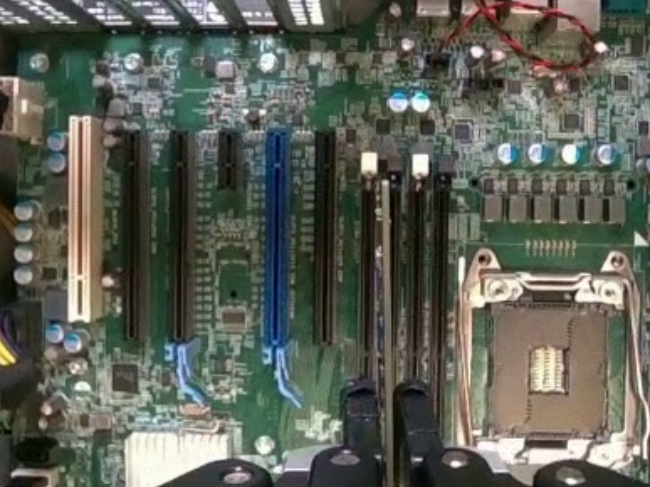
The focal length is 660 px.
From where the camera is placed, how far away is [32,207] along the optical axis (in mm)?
283

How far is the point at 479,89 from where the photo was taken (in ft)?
0.898

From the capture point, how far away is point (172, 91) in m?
0.285

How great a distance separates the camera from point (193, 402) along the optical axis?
0.291 meters

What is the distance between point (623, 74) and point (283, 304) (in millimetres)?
174

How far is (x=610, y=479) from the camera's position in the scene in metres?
0.102

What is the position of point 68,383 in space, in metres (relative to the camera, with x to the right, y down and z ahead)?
(-0.113, 0.062, 0.293)

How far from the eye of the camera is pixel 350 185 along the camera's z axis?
0.283 m

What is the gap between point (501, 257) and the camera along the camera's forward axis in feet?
0.923

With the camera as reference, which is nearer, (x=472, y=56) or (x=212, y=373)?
(x=472, y=56)

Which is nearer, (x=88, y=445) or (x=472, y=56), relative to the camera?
(x=472, y=56)

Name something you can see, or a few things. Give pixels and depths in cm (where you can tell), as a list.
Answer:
- ram (385, 289)
- processor socket (550, 371): 28.1 cm

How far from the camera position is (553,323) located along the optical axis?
28.0 centimetres

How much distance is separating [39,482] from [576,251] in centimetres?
24.9

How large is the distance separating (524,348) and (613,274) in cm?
4.9

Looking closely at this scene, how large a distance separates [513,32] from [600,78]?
0.042m

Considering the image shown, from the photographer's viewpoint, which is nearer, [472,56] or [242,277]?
[472,56]

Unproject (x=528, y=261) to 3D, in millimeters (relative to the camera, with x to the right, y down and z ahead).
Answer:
(87, 7, 281)
